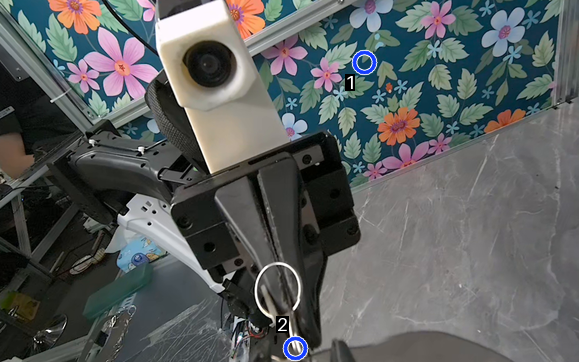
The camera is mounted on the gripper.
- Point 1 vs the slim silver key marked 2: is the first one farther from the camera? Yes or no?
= yes
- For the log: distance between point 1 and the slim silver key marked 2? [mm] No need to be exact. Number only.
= 643
